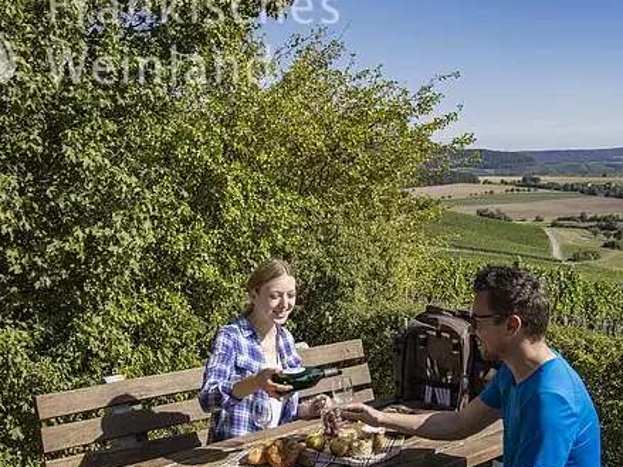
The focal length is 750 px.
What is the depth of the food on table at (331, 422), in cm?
322.1
